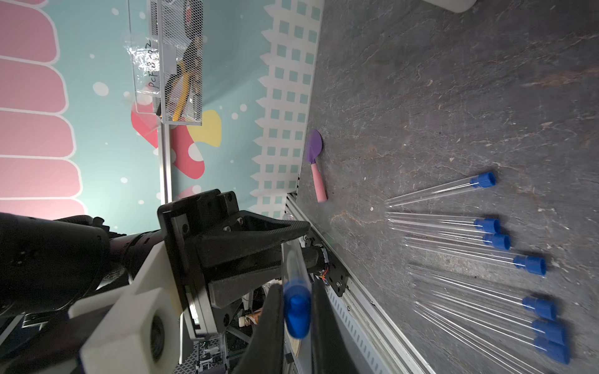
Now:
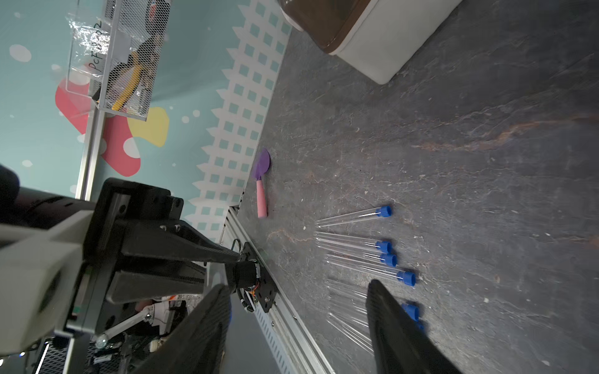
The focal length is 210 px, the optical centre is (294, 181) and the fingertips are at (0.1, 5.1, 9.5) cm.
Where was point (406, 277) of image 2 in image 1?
[531, 264]
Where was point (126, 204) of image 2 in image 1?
[186, 223]
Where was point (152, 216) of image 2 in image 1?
[213, 220]
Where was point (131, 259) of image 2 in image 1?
[215, 267]
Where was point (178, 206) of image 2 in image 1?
[231, 200]
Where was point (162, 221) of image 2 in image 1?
[224, 222]
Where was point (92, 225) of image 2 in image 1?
[169, 252]
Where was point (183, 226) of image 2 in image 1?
[245, 216]
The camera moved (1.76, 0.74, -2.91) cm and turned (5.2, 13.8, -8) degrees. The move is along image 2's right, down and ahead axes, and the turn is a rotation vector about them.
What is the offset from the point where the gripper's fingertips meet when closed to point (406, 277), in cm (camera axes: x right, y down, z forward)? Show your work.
Same point in image 1: (531, 264)
Lens distortion: small
Without the rotation = (531, 264) rotated by (-5.2, -13.8, 8) degrees = (434, 293)
Disparity in x = 434 - 406 = 28 px
Pixels from centre = 434 - 294 = 140 px
Depth = (focal length * move right - pixels from centre * move ahead) / disparity = (210 * 1.76 - 140 * (-2.91)) / 28 = (369.6 - (-407.4)) / 28 = 777 / 28 = 27.8 cm
Right of the camera: about 14.8 cm
Down from the camera: about 11.9 cm
Offset = (right, down, depth) - fingertips = (14.8, 11.9, 27.8) - (0.1, 5.1, 9.5) = (14.7, 6.8, 18.3) cm
Between the fingers? no
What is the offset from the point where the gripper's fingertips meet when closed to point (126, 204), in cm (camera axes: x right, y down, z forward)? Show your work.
Same point in image 1: (186, 223)
Lens distortion: small, but non-square pixels can throw off triangulation
Depth by eye: about 16.2 cm
Right of the camera = (x - centre x) * depth / focal length = (126 - 294) * 16.2 / 210 = -13.0 cm
Down from the camera = (y - centre y) * depth / focal length = (204 - 181) * 16.2 / 210 = 1.8 cm
Offset = (right, down, depth) - fingertips = (-13.0, 1.8, 16.2) - (0.1, 5.1, 9.5) = (-13.1, -3.3, 6.7) cm
Between the fingers? no
